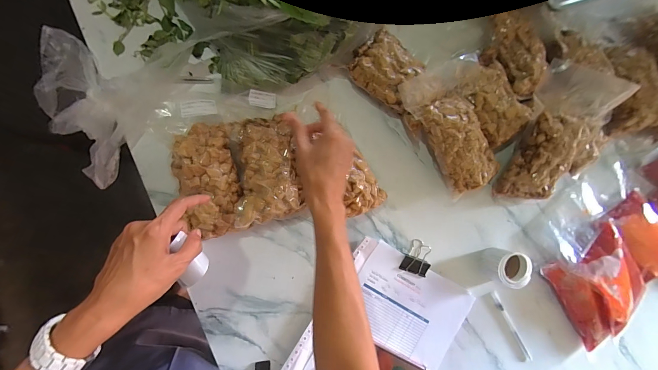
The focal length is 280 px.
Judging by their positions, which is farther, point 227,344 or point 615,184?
point 615,184

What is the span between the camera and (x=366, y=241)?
474 millimetres

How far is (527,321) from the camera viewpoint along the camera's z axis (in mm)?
532

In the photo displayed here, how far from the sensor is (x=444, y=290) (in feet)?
1.639

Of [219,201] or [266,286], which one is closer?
[219,201]

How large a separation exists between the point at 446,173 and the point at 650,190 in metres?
0.440

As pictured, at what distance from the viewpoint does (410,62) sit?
1.488 feet

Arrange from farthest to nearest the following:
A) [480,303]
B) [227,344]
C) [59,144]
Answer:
[59,144] > [480,303] > [227,344]

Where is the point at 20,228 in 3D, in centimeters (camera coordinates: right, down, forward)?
(-111.6, 15.8, 102.2)

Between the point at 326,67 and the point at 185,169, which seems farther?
the point at 326,67

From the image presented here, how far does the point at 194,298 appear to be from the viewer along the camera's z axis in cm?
45.2

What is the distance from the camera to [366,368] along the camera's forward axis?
281mm

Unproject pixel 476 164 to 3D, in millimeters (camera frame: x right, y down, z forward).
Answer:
(238, -33, 456)

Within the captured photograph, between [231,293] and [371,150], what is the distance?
0.337m

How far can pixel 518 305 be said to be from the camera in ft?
1.728

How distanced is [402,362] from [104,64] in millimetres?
686

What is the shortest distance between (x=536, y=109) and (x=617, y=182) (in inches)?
10.57

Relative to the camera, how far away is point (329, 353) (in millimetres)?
296

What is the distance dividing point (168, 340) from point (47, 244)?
96.7 centimetres

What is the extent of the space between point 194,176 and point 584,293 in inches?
27.59

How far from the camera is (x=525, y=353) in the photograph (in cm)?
53.3

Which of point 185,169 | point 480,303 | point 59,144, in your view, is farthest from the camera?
point 59,144

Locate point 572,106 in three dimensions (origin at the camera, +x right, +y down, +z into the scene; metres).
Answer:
(0.383, -0.123, 0.444)
